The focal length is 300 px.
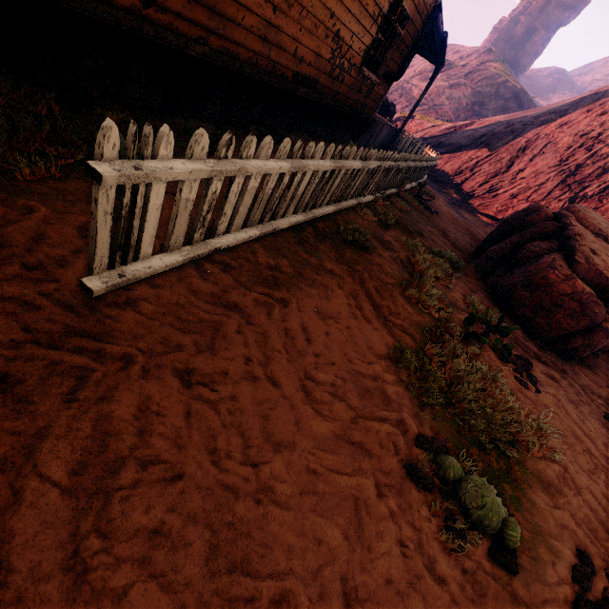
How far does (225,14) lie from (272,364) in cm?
481

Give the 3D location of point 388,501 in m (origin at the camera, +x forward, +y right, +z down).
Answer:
(1.82, 0.50, 1.18)

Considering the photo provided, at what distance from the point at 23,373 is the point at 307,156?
281cm

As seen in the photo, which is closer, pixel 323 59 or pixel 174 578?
pixel 174 578

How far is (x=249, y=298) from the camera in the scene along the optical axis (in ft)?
8.39

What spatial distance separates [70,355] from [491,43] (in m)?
86.1

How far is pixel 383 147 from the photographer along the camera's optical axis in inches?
524

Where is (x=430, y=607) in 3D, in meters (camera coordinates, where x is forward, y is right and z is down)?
(1.53, 0.63, 1.53)

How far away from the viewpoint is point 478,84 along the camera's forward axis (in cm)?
3584

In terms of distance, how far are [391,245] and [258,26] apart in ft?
12.8

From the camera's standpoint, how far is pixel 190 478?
146 centimetres

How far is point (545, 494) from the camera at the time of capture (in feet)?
8.34

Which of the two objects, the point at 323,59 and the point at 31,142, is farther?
the point at 323,59

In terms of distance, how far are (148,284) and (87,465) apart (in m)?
1.23

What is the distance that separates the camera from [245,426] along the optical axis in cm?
177

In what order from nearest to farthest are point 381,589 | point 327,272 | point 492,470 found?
point 381,589, point 492,470, point 327,272

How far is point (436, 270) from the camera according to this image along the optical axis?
4922 mm

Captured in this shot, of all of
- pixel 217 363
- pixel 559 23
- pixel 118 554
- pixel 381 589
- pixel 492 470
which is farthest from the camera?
pixel 559 23

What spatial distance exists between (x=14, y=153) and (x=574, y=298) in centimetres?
708

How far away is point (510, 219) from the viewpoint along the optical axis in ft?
22.6

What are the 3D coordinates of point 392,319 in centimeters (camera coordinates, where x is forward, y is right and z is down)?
(334, 97, 16)

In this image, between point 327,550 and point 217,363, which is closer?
point 327,550

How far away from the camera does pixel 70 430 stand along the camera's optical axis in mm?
1369
